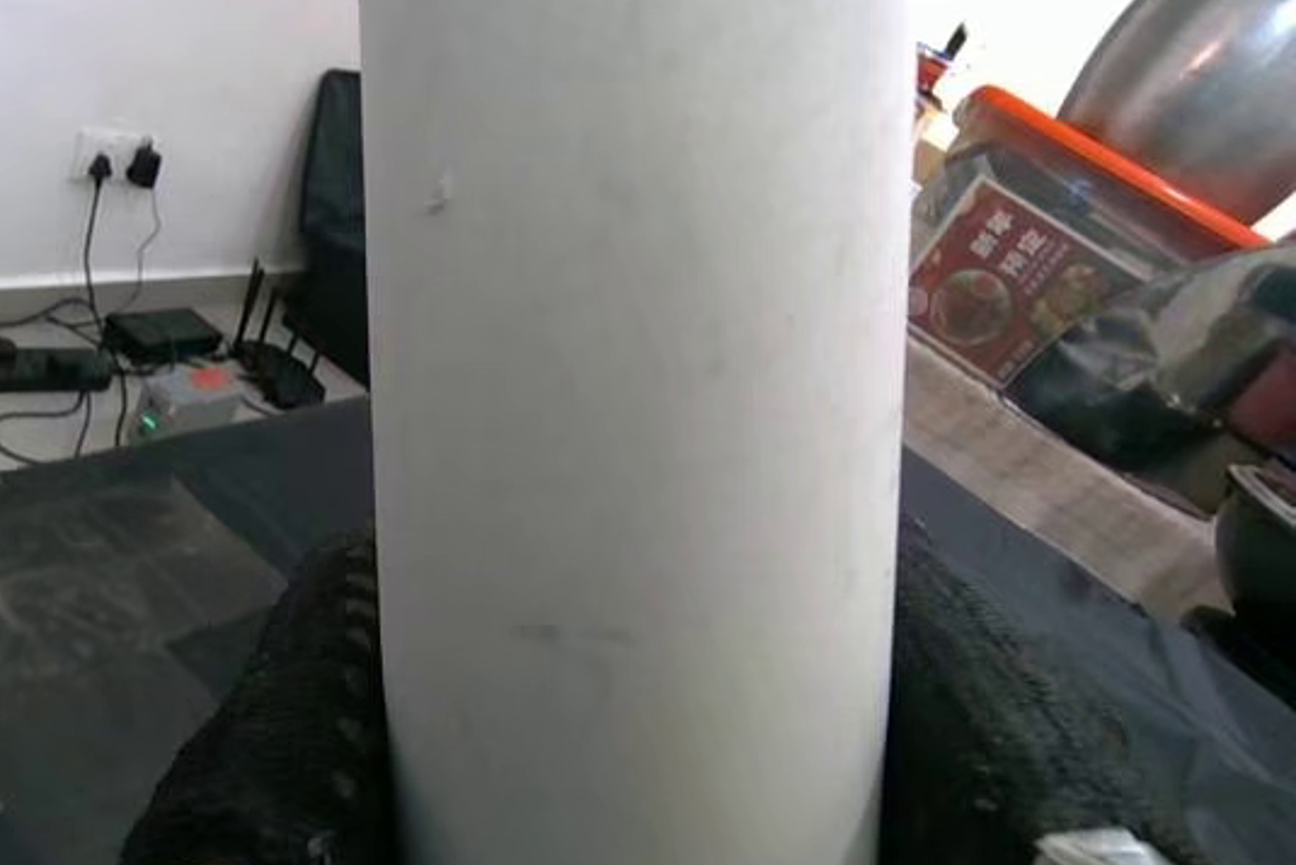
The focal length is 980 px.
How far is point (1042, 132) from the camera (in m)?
1.142
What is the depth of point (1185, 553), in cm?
109.5
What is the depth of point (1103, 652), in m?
0.603
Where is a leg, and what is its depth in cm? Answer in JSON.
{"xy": [628, 488], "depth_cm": 5.5}
